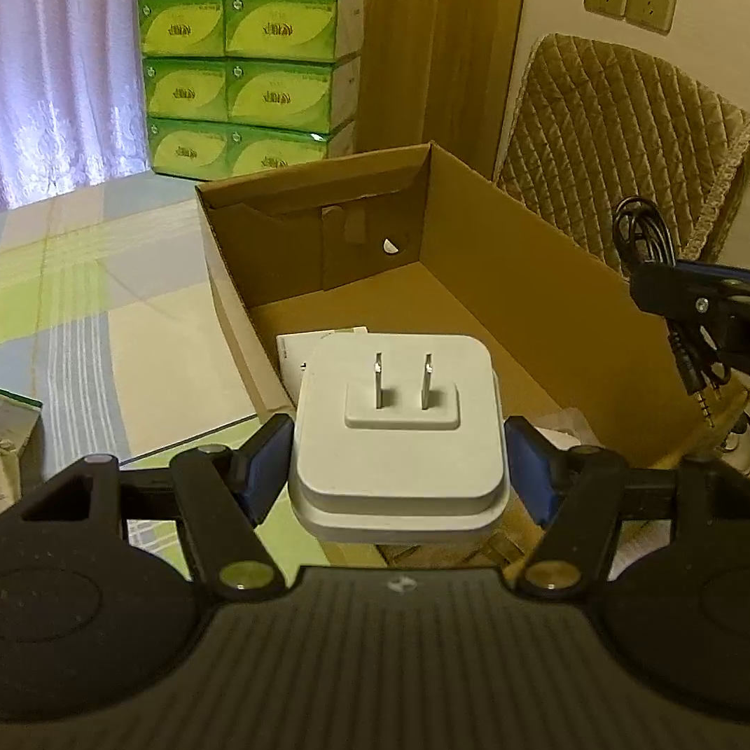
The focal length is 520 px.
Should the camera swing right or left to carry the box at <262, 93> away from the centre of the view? Right.
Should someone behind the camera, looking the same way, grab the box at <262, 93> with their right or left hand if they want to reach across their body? Right.
